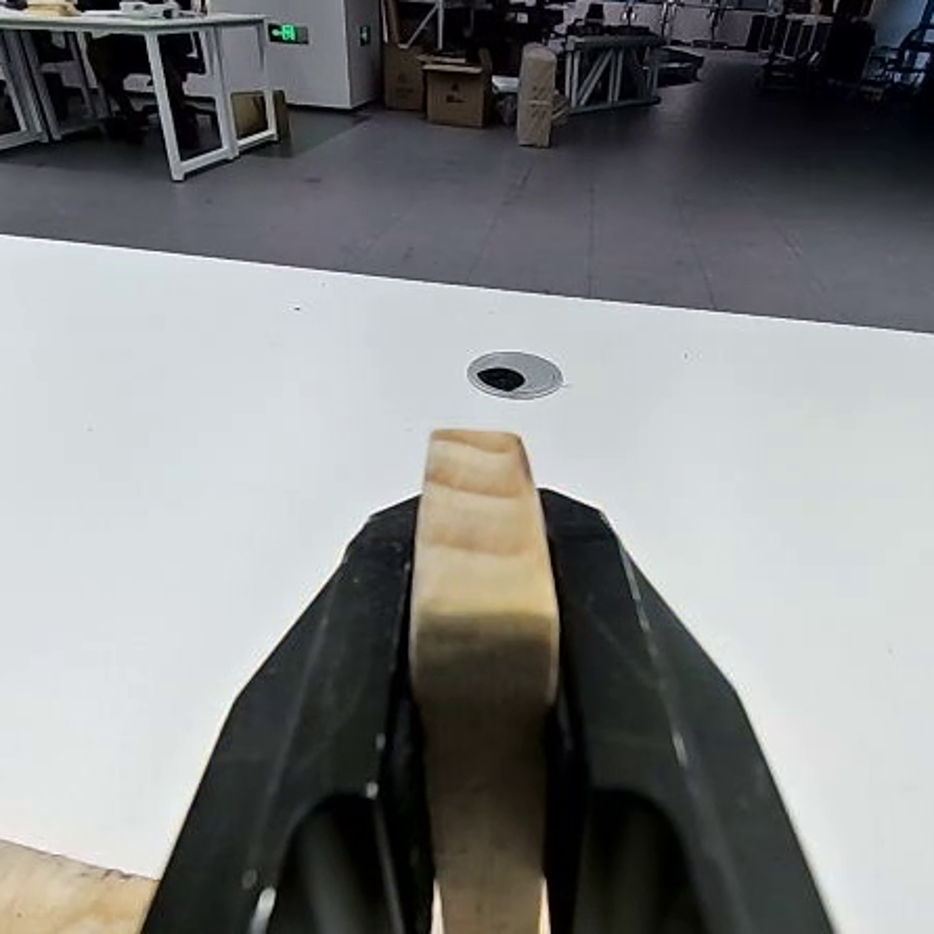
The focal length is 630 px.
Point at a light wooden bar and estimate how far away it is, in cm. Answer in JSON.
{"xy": [478, 480], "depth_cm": 7.8}
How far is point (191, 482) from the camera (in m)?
0.29
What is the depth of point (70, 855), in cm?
16.8
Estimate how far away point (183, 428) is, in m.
0.33
